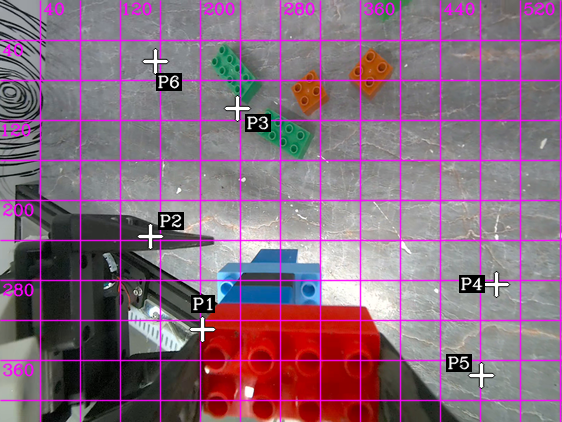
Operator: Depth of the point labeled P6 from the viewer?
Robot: 36.5 centimeters.
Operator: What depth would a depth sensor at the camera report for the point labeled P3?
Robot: 32.3 centimeters.
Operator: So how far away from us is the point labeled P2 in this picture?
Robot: 15.4 centimeters.
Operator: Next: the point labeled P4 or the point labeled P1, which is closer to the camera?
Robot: The point labeled P1.
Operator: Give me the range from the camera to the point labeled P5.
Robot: 25.3 centimeters.
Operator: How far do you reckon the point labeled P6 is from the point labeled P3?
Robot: 16.2 centimeters.
